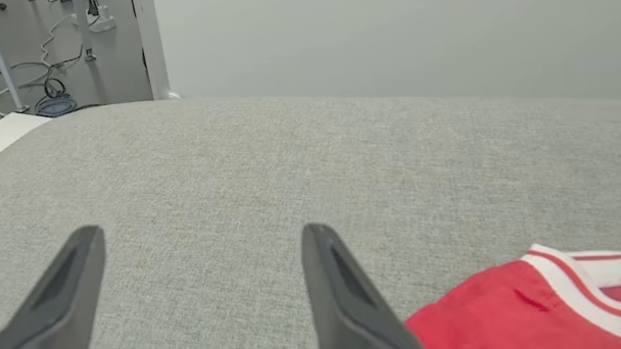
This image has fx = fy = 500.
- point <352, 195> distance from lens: 27.6 cm
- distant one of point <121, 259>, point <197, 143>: point <197, 143>
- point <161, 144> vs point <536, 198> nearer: point <536, 198>
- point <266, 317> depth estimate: 20.8 cm
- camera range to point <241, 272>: 23.0 cm
